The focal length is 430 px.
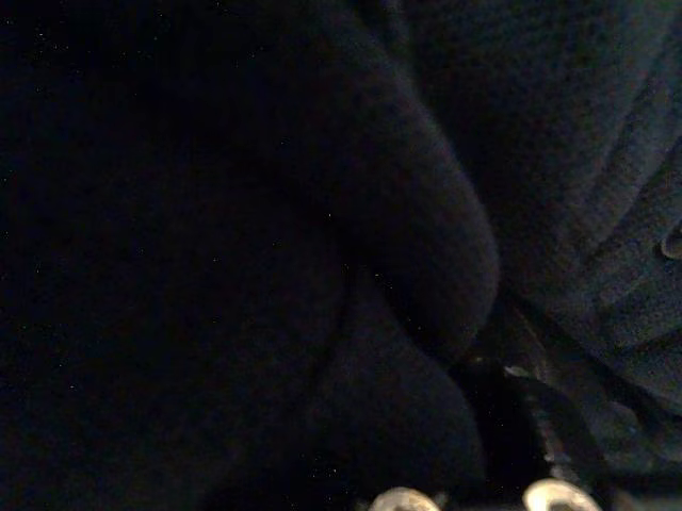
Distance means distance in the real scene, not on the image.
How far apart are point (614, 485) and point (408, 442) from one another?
1.23 inches

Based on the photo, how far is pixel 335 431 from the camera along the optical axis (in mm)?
57

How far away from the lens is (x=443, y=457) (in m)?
0.059

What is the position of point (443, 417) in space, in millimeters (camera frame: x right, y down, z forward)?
(14, 23, 60)

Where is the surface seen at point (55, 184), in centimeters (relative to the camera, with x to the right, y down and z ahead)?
(-4.0, -0.9, 6.1)

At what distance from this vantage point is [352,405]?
0.187ft

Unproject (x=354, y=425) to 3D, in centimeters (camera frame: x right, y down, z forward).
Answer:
(0.2, 2.3, 5.7)

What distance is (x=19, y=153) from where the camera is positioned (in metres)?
0.062

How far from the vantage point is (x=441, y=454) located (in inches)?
2.33

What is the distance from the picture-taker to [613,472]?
0.063 m

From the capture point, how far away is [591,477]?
6.2cm

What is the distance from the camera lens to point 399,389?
0.059m

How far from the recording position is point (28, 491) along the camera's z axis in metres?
0.061
